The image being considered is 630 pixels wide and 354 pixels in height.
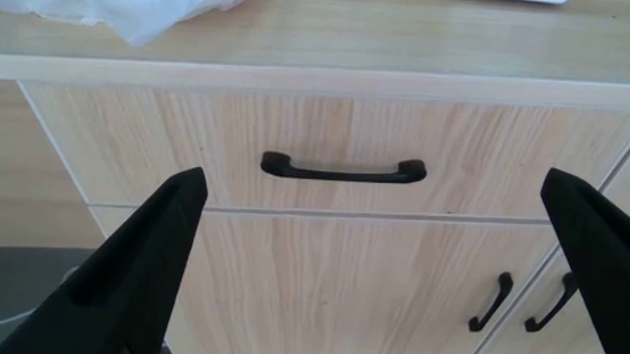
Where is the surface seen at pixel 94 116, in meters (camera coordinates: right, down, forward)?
(-0.166, -0.046, 0.342)

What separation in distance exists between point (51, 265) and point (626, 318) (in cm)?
150.7

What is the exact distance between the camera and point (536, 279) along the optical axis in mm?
492

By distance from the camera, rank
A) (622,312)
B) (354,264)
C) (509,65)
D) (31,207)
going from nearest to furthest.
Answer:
(622,312) < (509,65) < (354,264) < (31,207)

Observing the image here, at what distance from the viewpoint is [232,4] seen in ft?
1.011

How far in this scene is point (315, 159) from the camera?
362 millimetres

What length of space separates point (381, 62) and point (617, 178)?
0.252 meters

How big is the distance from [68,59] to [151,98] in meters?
0.056

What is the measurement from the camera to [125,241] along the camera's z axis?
94 mm

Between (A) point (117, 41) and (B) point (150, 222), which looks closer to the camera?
(B) point (150, 222)

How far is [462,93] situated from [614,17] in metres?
0.153

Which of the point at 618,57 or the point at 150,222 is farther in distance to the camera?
the point at 618,57

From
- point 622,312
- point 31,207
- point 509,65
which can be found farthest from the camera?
point 31,207

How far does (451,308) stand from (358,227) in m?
0.207

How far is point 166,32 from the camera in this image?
0.308 meters

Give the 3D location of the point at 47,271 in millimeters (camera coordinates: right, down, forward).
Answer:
(-781, 277, 1299)

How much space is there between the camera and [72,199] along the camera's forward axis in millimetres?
1095

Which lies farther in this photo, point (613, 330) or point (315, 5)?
point (315, 5)

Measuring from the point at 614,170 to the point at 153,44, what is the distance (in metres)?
0.385

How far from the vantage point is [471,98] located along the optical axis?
310 millimetres

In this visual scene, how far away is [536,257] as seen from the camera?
18.36 inches

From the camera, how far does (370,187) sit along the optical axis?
1.278ft

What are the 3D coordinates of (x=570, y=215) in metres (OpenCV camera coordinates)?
(0.067, 0.010, 0.108)
